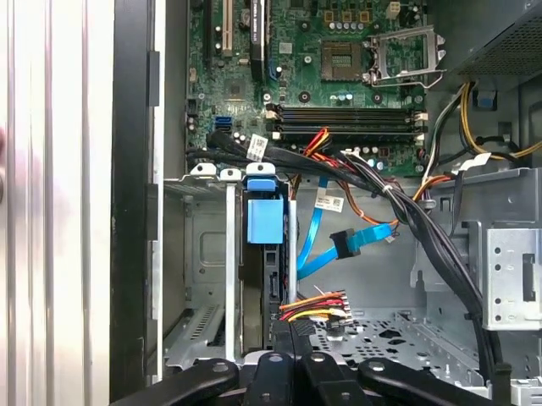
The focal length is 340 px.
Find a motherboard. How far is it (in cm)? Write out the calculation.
Location: (321, 50)
Edge pixels: (188, 82), (423, 88)
Size in the image = sqrt((423 - 188)^2 + (88 - 82)^2) = 235 px
True size: about 24.1 cm
Depth = focal length * true size / size in the image = 340 * 24.1 / 235 = 34.9 cm
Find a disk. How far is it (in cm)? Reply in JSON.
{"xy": [262, 222], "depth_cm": 20.0}
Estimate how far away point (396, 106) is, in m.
0.345
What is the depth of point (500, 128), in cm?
35.6
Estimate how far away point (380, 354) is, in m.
0.263
